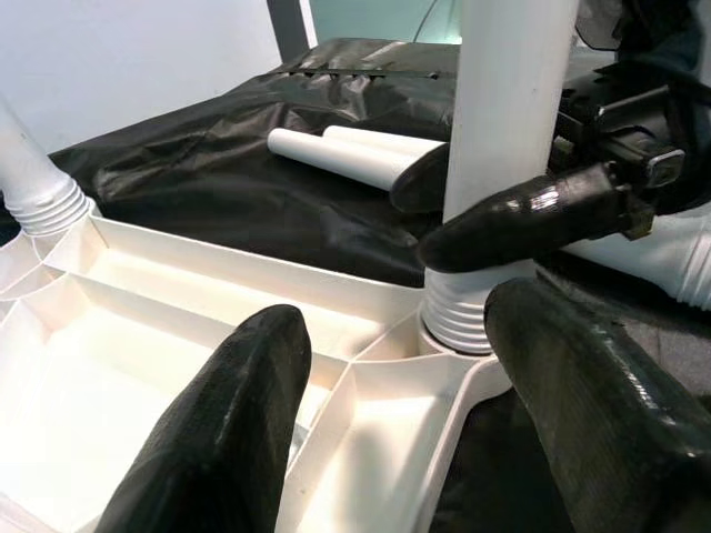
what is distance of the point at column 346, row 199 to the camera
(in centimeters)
roughly 32.7cm
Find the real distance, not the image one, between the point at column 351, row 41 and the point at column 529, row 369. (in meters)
roughly 0.590m
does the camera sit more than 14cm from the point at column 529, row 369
no
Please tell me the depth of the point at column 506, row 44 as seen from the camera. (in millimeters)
roughly 135mm
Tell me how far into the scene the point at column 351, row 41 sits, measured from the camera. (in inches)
roughly 23.0in
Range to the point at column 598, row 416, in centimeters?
roughly 6.3cm
